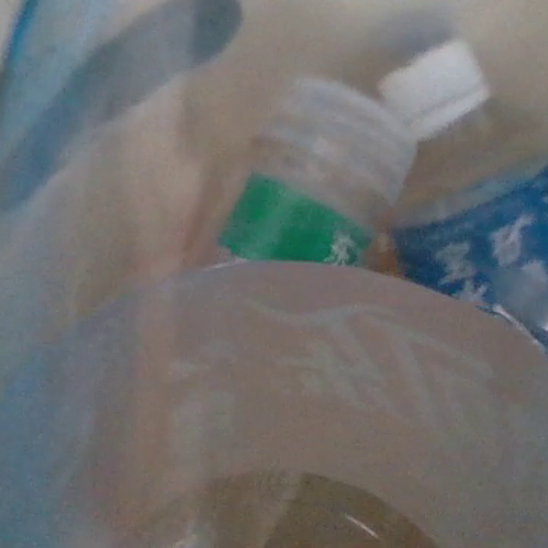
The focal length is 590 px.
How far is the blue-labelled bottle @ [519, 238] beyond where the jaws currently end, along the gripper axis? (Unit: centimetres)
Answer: ~6.6 centimetres
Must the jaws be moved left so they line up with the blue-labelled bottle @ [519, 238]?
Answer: no
